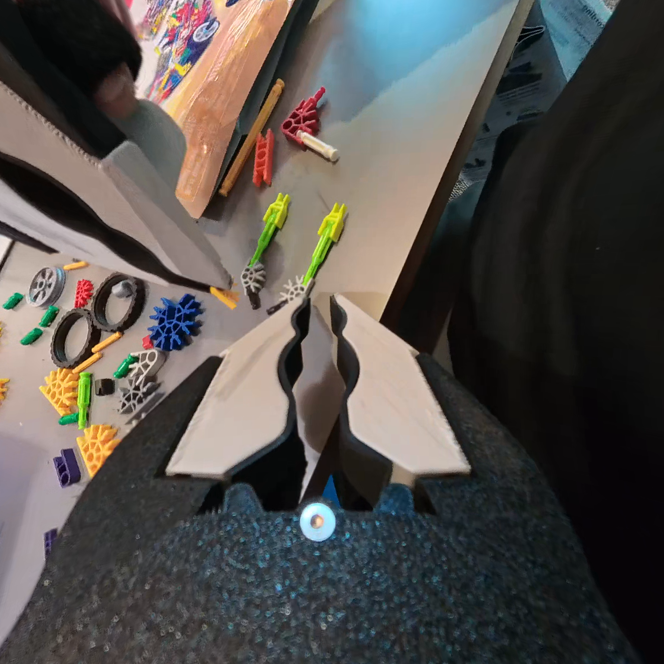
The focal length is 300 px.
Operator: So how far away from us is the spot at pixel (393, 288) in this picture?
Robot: 145 millimeters.
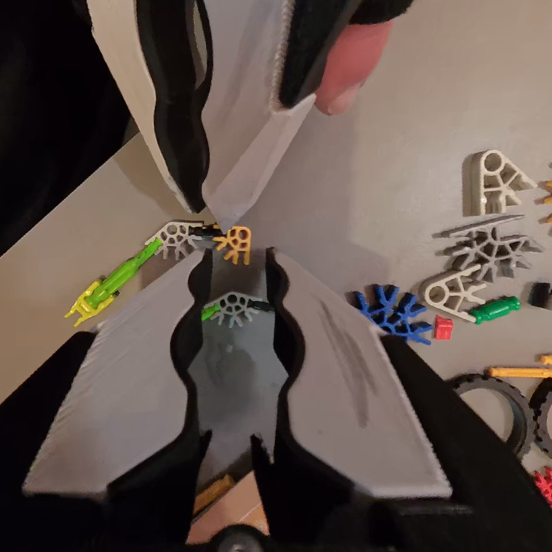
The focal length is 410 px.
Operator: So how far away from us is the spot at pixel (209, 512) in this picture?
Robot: 157 millimeters.
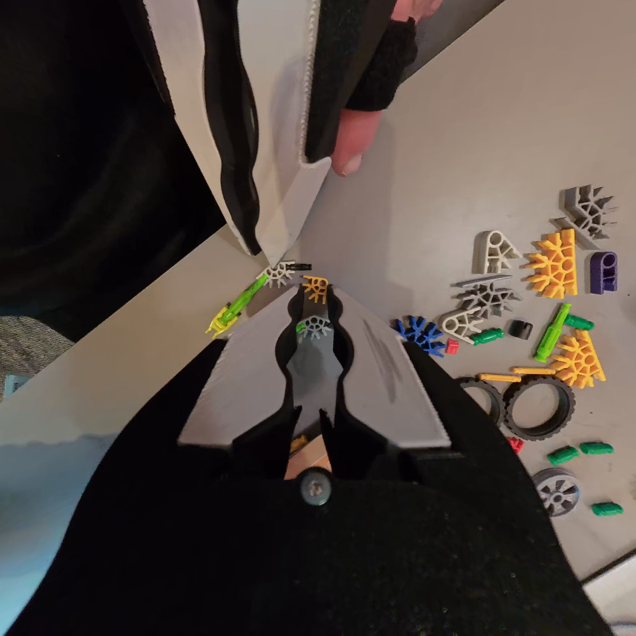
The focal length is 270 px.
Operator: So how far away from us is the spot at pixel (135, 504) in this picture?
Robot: 52 millimeters.
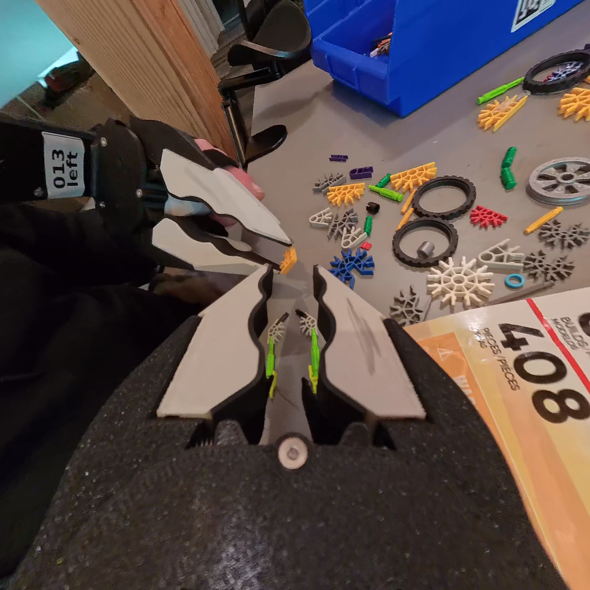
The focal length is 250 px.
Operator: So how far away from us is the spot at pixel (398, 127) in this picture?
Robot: 270 millimeters.
